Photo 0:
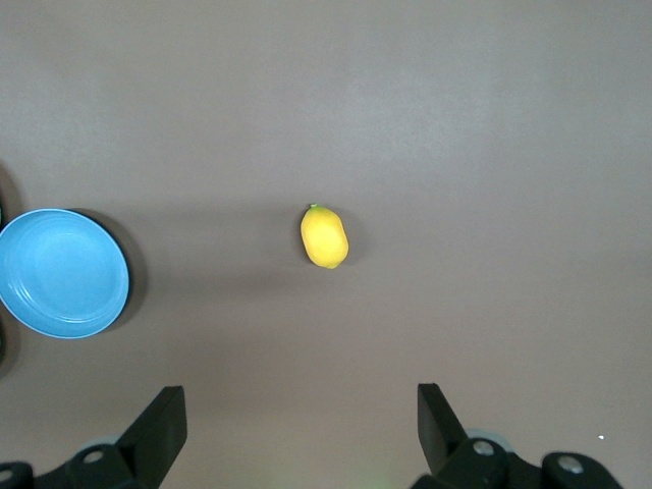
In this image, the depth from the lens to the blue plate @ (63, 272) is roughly 588 millimeters.
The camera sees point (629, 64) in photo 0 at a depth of 531 millimeters.
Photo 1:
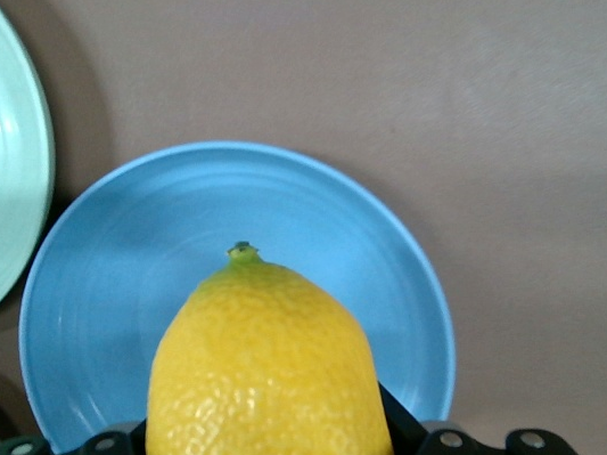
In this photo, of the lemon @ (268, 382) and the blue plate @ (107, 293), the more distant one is the blue plate.
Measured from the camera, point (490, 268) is 207 millimeters away.
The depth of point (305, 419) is 95 millimeters.
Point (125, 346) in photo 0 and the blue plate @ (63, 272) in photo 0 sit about 147 millimeters from each other.
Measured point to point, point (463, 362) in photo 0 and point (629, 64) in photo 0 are 485 millimeters apart.
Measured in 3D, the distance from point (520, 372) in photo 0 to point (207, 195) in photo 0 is 562 millimeters.
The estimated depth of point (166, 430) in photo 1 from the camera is 99 millimeters.
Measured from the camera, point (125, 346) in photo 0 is 623 millimeters away.
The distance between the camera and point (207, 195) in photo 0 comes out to 572 millimeters.
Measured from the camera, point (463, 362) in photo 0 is 626 millimeters away.
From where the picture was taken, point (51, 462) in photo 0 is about 669 millimeters away.
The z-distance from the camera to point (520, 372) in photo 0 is 629 millimeters.
